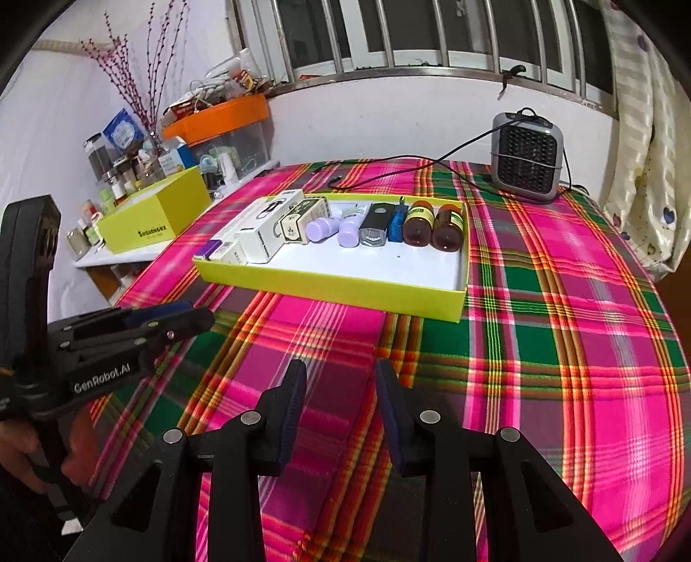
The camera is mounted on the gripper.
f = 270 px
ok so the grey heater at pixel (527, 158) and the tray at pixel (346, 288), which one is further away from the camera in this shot the grey heater
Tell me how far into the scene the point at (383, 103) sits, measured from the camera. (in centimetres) ~55.9 cm
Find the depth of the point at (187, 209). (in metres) ~0.441 m
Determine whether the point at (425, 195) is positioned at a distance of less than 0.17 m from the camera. no
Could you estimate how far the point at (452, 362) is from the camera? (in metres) ~0.171 m
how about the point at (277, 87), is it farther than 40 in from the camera no
